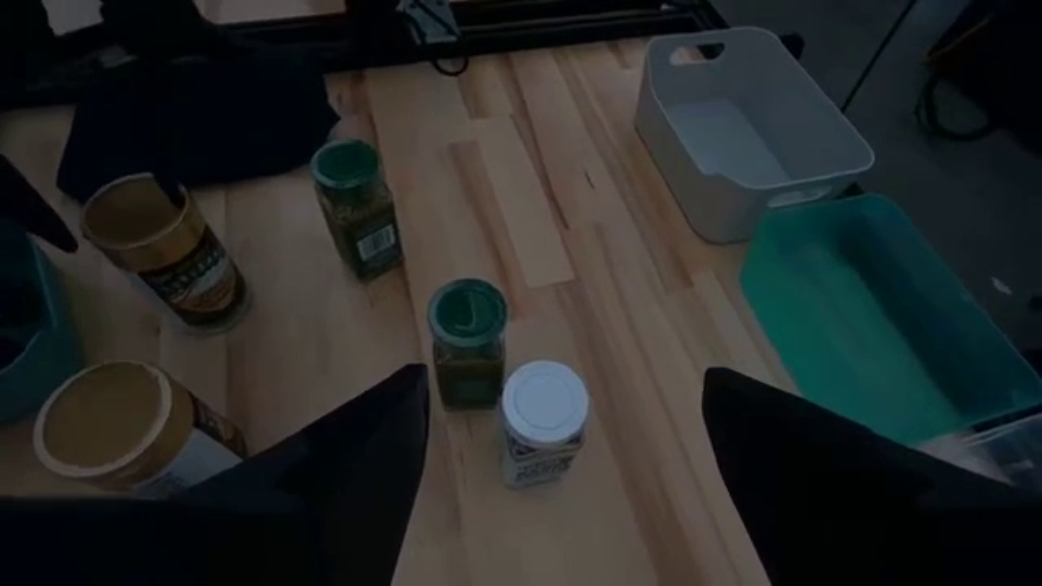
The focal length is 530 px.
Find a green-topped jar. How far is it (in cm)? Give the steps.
Position in the image: (468, 303)
Endpoints: (433, 344), (503, 344)
Apparent size = 503 - 433 = 70 px
Actual size ≈ 3.9 cm
Distance = focal length * actual size / apparent size = 530 * 3.9 / 70 = 29.5 cm
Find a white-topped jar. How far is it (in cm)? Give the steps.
Position in the image: (544, 406)
Endpoints: (504, 424), (585, 422)
Apparent size = sqrt((585 - 504)^2 + (424 - 422)^2) = 81 px
Actual size ≈ 4.1 cm
Distance = focal length * actual size / apparent size = 530 * 4.1 / 81 = 26.8 cm
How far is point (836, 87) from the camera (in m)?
2.017
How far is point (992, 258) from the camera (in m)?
1.623
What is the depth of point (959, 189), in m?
1.765
